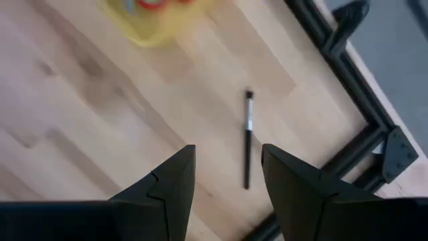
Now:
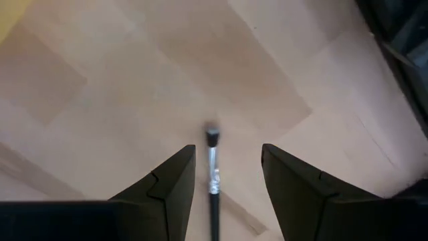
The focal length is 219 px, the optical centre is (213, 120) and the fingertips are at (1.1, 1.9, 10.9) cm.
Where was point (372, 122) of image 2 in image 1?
[329, 94]
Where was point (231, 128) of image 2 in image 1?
[258, 90]
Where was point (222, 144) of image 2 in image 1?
[254, 99]
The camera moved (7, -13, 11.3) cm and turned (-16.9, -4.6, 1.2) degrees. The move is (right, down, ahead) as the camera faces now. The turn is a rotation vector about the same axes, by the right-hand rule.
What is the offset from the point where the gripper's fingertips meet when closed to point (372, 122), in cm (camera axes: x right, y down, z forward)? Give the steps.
Same point in image 1: (329, 94)
Lens distortion: small
With the camera's turn undone = (329, 94) rotated by (16.9, 4.6, -1.2) degrees = (363, 18)
Disparity in y = 18 - 122 = -104 px
Pixels from centre = 18 - 120 = -102 px
Depth = (focal length * move down - pixels from centre * move ahead) / disparity = (219 * (-13) - (-102) * 11.3) / (-104) = (-2847 - (-1152.6)) / (-104) = -1694.4 / (-104) = 16.3 cm
Right of the camera ≈ 12.1 cm
Down from the camera ≈ 0.1 cm
From the fingertips = (right, down, depth) - fingertips = (12.1, 0.1, 16.3) - (1.1, 1.9, 10.9) = (11.0, -1.8, 5.4) cm
Would the fingertips close on that exact spot? no
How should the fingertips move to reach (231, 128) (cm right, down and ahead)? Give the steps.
Same point in image 1: (258, 90)
Lens distortion: small
With the camera's turn undone = (258, 90) rotated by (16.9, 4.6, -1.2) degrees = (280, 16)
Disparity in y = 16 - 128 = -112 px
Pixels from centre = 16 - 120 = -104 px
Depth = (focal length * move down - pixels from centre * move ahead) / disparity = (219 * (-13) - (-104) * 11.3) / (-112) = (-2847 - (-1175.2)) / (-112) = -1671.8 / (-112) = 14.9 cm
Right of the camera = (x - centre x) * depth / focal length = (231 - 213) * 14.9 / 219 = 1.2 cm
Down from the camera = (y - centre y) * depth / focal length = (128 - 120) * 14.9 / 219 = 0.5 cm
From the fingertips = (right, down, depth) - fingertips = (1.2, 0.5, 14.9) - (1.1, 1.9, 10.9) = (0.1, -1.4, 4.0) cm
Would the fingertips close on that exact spot? no
